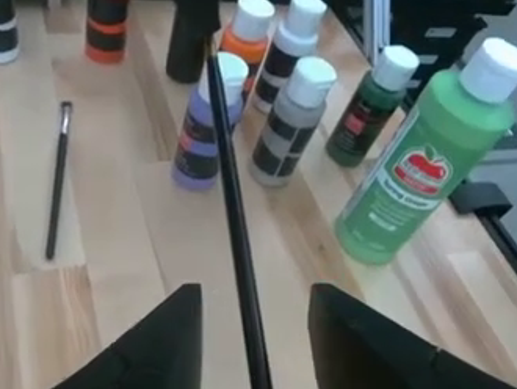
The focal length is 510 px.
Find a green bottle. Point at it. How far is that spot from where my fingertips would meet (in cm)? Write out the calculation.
Where the fingertips would meet: pixel (266, 304), depth ≈ 11.0 cm
Green bottle: pixel (461, 116), depth ≈ 26.5 cm
Ahead = object depth − fingertip depth = 26.5 − 11.0 = 15.5 cm
Right of the fingertips ≈ 11.7 cm
Down from the fingertips ≈ -7.1 cm
Total distance = √(ahead² + right² + down²) = √(15.5² + 11.7² + (-7.1)²) = 20.7 cm
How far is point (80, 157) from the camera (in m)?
0.366
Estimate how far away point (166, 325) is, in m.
0.081
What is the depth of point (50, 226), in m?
0.323
